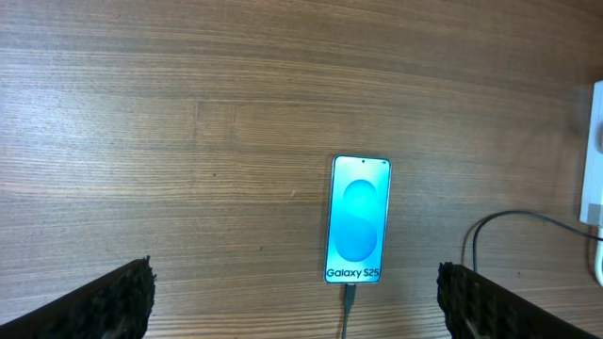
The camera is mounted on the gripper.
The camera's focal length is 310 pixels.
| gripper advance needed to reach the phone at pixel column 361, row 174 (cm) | 23.9 |
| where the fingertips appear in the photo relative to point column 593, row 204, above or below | below |
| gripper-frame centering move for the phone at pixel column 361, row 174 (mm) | right 67 and down 85 |
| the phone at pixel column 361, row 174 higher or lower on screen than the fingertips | higher |
